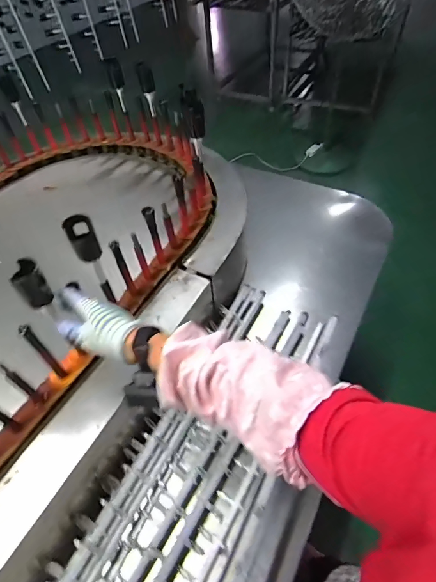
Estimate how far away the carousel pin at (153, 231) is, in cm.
73.6
